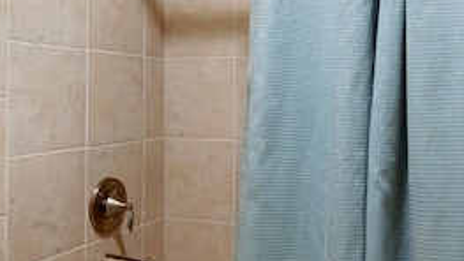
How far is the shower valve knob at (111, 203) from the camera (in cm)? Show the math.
Endpoints: (108, 176), (108, 237)
Actual span ~ 17.6 cm
Apparent span = 237 - 176 = 61 px
Focal length ~ 570 px
Distance from the camera = focal length * actual span / apparent span = 570 * 17.6 / 61 = 164.5 cm
